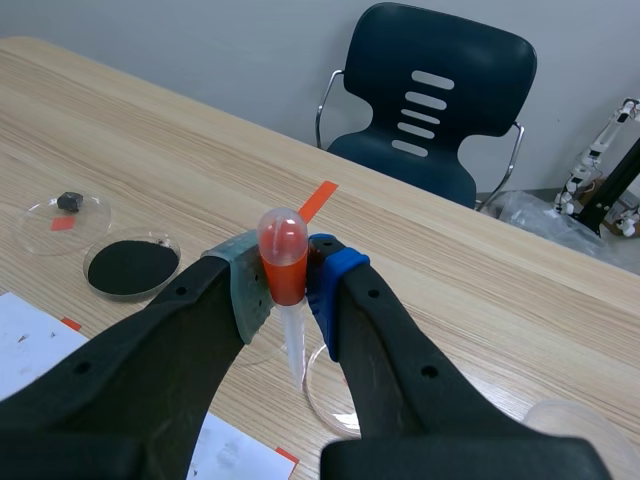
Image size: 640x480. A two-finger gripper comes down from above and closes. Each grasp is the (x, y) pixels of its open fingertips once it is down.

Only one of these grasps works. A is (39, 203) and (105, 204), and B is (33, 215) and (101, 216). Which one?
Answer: A

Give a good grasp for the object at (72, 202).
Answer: [[44, 210], [99, 201]]

